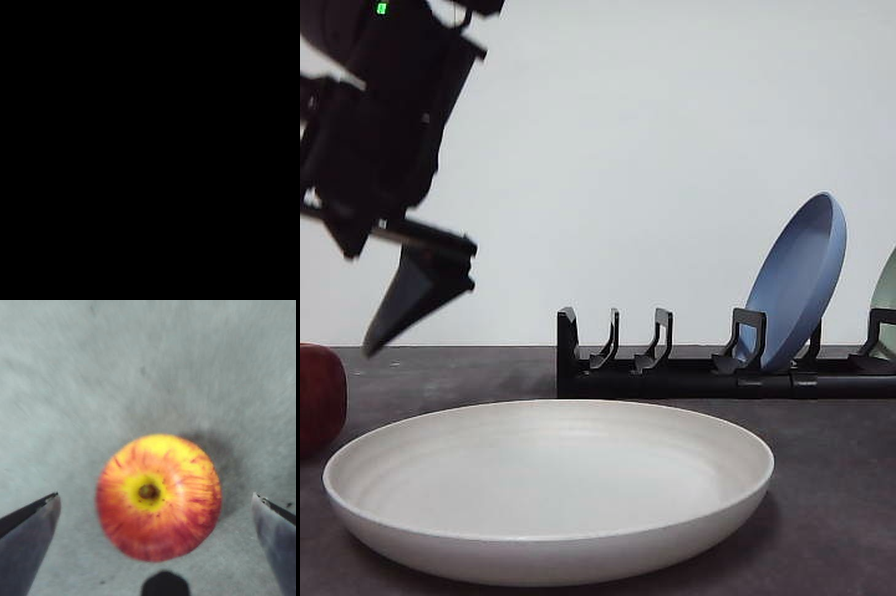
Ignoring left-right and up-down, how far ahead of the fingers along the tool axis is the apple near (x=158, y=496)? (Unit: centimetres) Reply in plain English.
Looking down the gripper's axis, the fingertips are behind the apple near (x=158, y=496) by 0.6cm.
